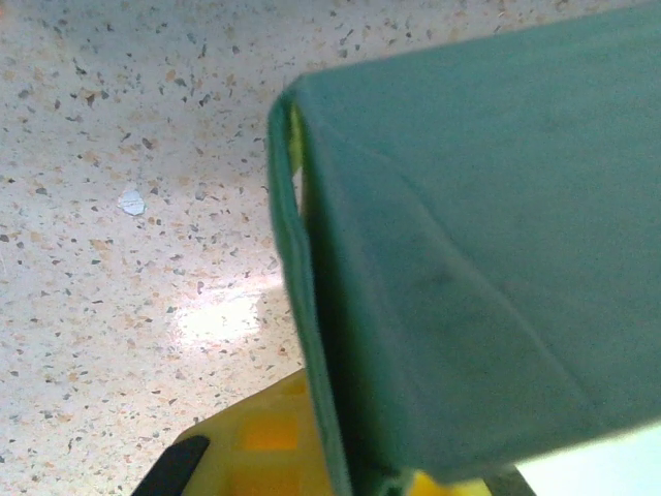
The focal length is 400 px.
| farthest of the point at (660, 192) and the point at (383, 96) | The point at (660, 192) |
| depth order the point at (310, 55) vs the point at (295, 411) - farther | The point at (310, 55) |
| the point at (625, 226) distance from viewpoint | 15.2 centimetres |
